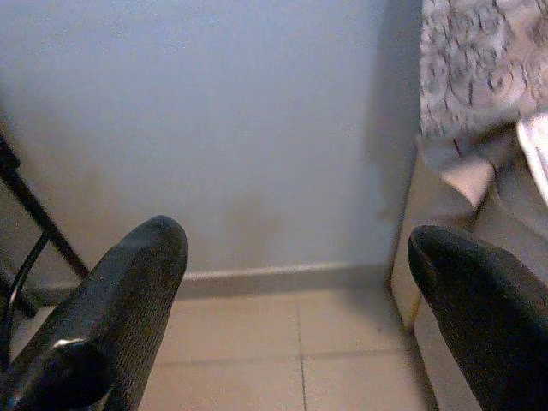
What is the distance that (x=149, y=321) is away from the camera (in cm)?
7.3

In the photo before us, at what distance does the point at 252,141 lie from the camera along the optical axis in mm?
631

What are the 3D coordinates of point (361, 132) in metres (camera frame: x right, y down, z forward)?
(0.154, -0.128, 0.608)

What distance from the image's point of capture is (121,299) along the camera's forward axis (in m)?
0.063

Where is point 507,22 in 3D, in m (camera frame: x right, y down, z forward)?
(0.222, -0.174, 0.328)

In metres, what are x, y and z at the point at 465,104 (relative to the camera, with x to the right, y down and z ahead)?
(0.200, -0.106, 0.360)

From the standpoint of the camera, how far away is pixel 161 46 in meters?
0.525

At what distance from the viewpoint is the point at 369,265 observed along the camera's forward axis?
0.842 m

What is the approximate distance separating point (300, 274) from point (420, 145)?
20.51 inches

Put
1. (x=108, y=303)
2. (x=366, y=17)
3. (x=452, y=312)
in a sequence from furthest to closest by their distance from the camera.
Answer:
(x=366, y=17), (x=452, y=312), (x=108, y=303)

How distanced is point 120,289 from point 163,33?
541 mm

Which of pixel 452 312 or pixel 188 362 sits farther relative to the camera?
pixel 188 362

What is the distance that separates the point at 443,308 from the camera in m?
0.087

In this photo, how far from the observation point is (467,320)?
77mm

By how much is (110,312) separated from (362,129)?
0.593 m

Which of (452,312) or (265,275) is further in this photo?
(265,275)

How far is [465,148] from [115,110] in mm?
543

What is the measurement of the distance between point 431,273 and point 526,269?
0.023 meters

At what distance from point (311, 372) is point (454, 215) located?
0.488m

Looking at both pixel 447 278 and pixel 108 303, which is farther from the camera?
pixel 447 278

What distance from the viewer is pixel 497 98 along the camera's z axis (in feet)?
1.147

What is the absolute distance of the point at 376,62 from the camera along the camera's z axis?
529mm

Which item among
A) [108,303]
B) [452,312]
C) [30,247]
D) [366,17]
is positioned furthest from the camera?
[30,247]
